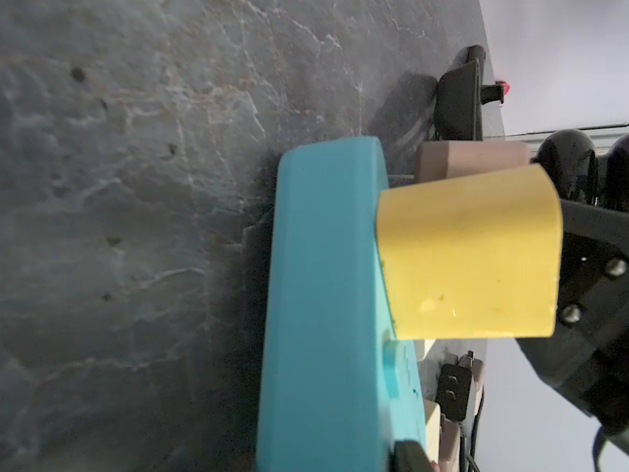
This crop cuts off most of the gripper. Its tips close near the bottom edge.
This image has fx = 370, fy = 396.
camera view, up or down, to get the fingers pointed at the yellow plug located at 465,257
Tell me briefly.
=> The answer is up.
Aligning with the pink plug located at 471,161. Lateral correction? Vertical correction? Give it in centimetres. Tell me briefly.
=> That's 5.4 cm to the right and 5.8 cm up.
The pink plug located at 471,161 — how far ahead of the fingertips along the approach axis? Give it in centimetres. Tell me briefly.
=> That'd be 6.5 cm.
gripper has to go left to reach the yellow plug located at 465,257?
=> No
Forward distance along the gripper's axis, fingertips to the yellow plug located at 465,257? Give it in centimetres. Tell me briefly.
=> I'd say 1.2 cm.
